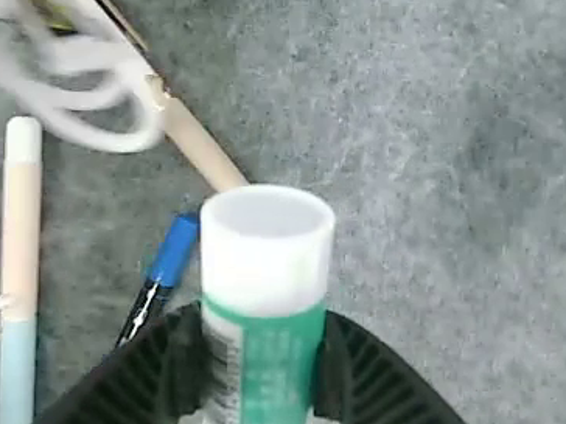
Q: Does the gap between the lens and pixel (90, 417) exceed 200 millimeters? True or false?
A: false
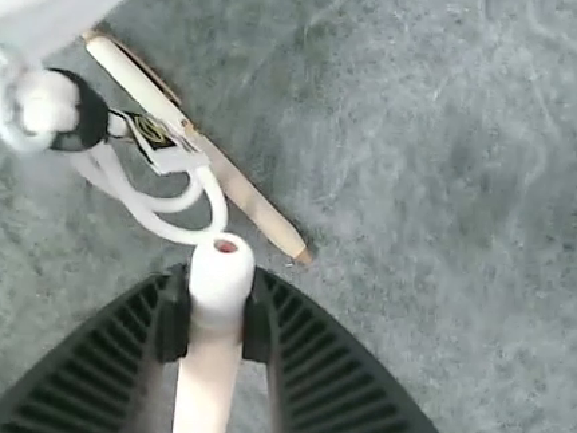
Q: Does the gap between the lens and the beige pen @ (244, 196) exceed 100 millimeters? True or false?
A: true
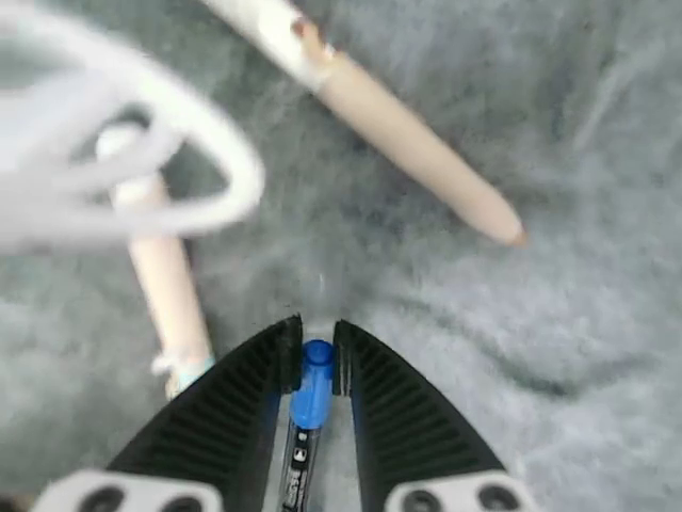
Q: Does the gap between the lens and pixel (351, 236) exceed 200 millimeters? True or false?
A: false
